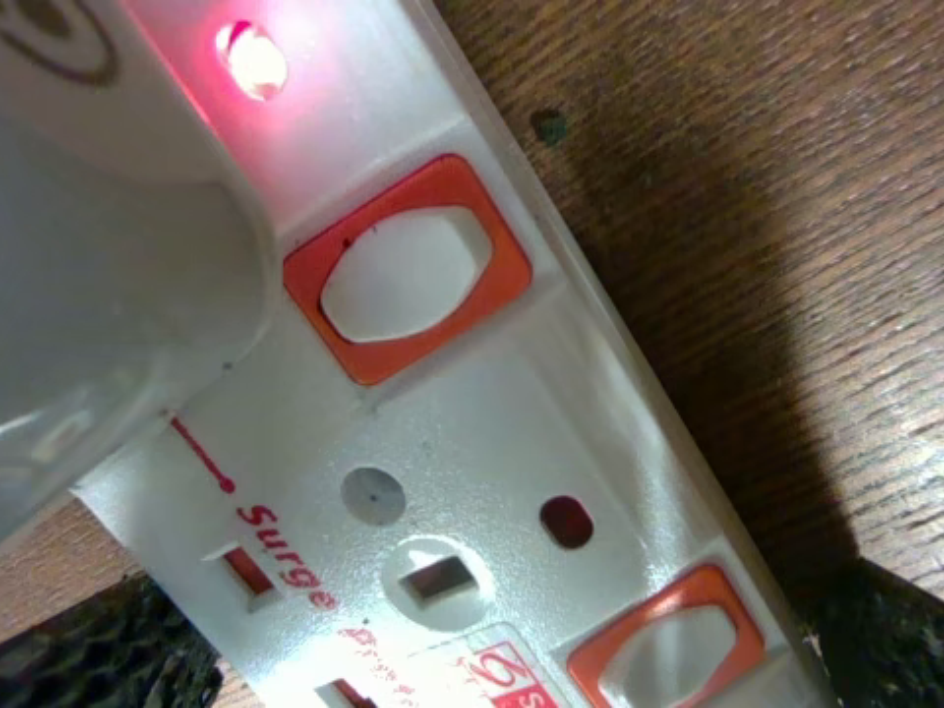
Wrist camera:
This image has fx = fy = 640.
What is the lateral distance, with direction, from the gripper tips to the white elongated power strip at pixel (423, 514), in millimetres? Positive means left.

11

